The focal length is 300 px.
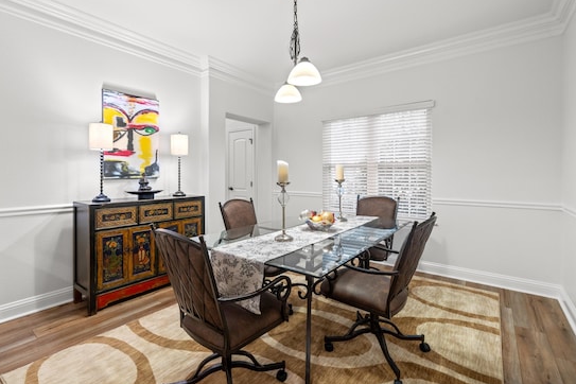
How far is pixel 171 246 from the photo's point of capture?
1.49 meters

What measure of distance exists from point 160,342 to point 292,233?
4.16 feet

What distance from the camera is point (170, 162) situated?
3644 millimetres

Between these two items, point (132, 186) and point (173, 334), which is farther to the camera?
point (132, 186)

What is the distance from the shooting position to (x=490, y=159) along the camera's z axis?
347 cm

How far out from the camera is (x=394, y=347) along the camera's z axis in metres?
2.28

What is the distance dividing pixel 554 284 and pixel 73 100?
510cm

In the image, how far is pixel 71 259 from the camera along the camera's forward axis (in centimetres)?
286

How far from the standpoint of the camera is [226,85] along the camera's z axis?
13.9 ft

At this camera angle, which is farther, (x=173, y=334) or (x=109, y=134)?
(x=109, y=134)

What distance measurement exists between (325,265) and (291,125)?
3461 millimetres

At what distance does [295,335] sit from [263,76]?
3.71m

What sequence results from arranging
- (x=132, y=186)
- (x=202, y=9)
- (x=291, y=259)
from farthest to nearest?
(x=132, y=186), (x=202, y=9), (x=291, y=259)

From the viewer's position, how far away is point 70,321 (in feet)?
8.20

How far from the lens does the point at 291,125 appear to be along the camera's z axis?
4.92m

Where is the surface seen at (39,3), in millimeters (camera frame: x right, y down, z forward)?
(-2183, -1654, 2471)

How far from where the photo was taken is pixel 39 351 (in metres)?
2.09

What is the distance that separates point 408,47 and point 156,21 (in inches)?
115

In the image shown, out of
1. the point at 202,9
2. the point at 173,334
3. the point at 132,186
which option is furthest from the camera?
the point at 132,186

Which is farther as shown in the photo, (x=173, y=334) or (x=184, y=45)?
(x=184, y=45)

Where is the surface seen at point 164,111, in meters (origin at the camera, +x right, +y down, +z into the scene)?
(-1.51, -0.98, 3.59)

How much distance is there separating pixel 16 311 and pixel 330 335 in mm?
2675

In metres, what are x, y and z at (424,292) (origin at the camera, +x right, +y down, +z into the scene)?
(1.40, 1.03, 3.26)
